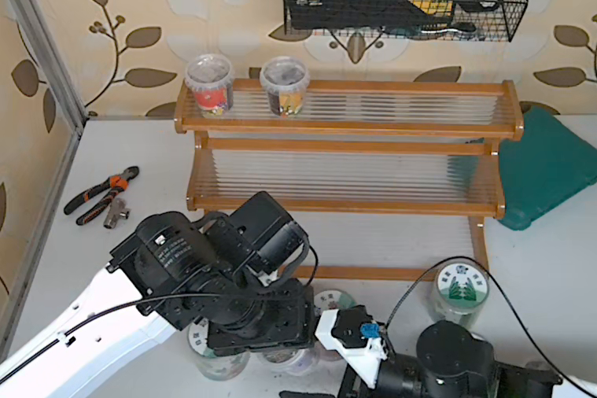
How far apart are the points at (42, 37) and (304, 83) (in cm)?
58.9
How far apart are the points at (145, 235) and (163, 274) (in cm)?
3.9
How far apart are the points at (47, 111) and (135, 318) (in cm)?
87.8
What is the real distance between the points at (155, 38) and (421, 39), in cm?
51.7
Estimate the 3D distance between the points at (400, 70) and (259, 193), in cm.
71.4
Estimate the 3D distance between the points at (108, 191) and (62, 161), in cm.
20.0
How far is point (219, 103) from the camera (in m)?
0.820
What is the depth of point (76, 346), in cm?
41.9
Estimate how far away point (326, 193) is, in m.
0.905
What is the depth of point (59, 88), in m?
1.191
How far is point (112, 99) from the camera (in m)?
1.225
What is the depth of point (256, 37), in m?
1.098
